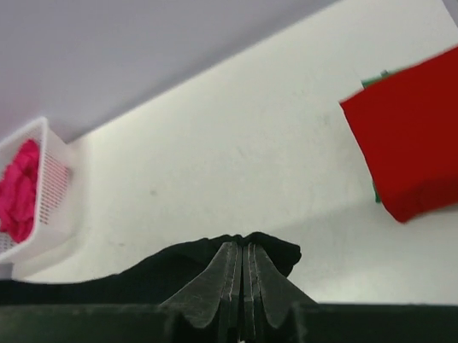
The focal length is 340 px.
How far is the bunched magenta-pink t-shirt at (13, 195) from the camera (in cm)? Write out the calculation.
True span: about 23.1 cm
Edge pixels: (9, 234), (18, 149)
Span in pixels = sqrt((18 - 9)^2 + (234 - 149)^2) = 85 px
Depth = focal length * true span / span in pixels = 340 * 23.1 / 85 = 92.4 cm
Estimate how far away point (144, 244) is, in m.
0.684
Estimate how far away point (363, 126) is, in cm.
48.2
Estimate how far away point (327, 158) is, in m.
0.557
